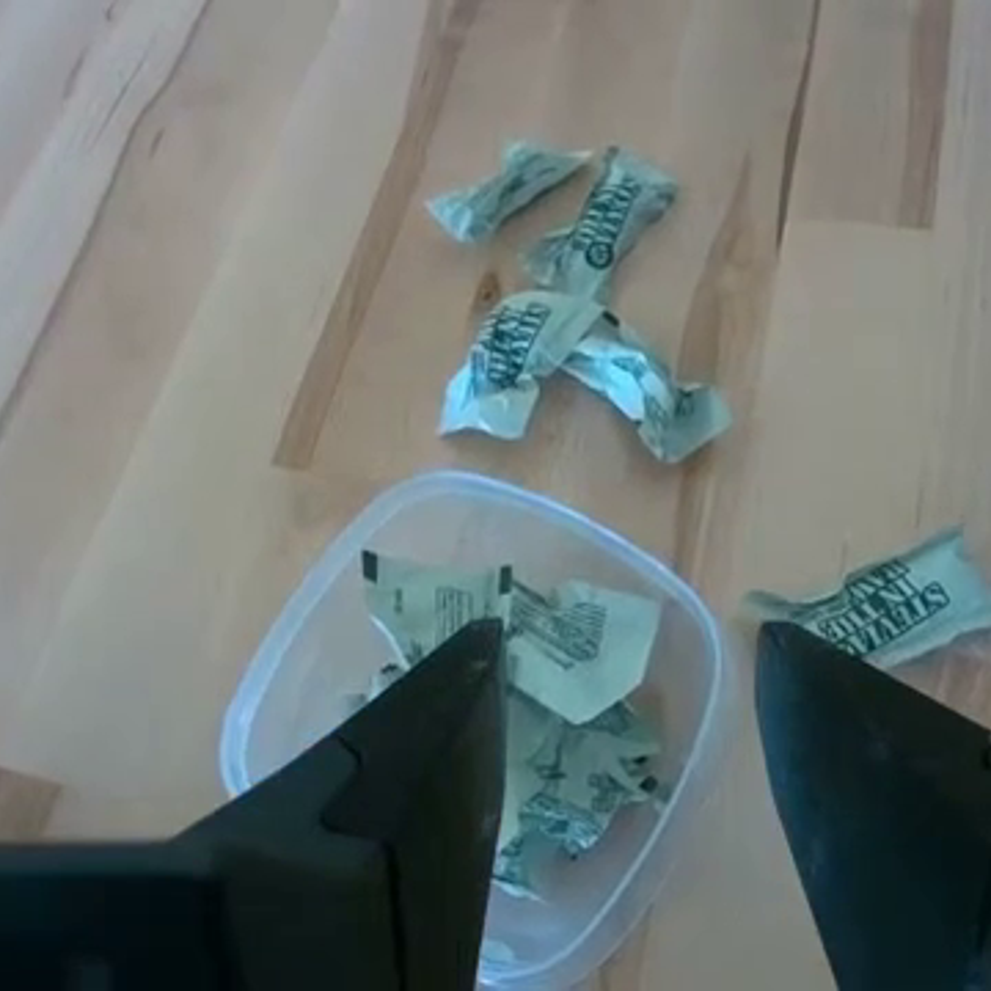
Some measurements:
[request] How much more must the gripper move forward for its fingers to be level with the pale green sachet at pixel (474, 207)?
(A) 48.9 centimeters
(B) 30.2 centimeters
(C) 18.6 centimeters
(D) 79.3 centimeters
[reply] (C)
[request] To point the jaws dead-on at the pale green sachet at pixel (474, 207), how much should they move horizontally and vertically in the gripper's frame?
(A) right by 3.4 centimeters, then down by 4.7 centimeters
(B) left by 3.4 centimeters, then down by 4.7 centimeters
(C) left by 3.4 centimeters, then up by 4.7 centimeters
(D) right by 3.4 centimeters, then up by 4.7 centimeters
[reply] (C)
